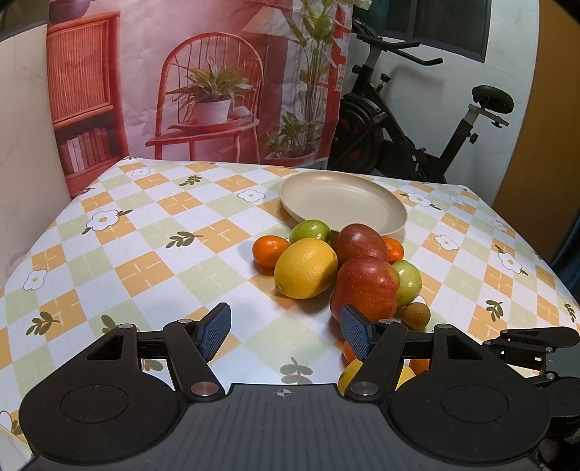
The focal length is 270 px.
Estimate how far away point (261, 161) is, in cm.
111.0
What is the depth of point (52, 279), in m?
0.236
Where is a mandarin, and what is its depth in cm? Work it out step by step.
Position in the image: (268, 251)
Opposite edges: (257, 266), (276, 235)
Size in pixels = sqrt((276 - 257)^2 + (266 - 235)^2) = 36 px
True size: about 3.8 cm
Distance from the camera = focal length * true size / size in pixels = 270 * 3.8 / 36 = 28.5 cm
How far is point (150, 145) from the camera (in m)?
0.738
